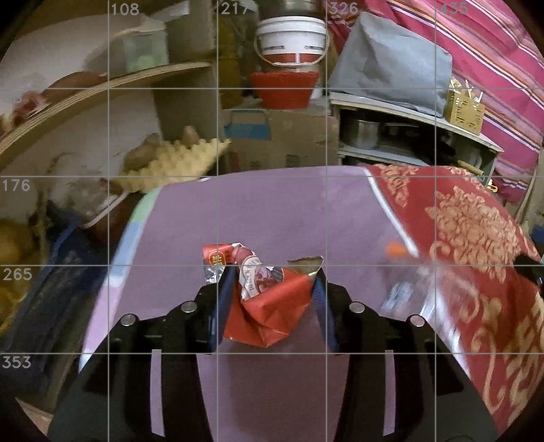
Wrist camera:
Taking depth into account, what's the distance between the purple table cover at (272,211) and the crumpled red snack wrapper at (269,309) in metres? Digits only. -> 0.168
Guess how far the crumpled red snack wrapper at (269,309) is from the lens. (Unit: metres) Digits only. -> 0.102
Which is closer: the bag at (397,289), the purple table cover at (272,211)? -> bag
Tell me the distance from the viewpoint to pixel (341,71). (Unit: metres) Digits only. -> 0.670
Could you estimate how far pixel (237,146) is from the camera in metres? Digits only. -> 0.650
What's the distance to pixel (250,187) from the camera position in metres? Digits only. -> 0.298
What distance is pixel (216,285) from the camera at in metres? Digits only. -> 0.092
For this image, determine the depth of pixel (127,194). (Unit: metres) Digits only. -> 0.341
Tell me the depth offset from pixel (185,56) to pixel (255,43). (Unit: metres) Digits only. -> 0.210
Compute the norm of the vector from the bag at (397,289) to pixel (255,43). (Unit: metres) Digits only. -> 0.956
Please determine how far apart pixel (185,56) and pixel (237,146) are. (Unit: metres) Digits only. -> 0.352
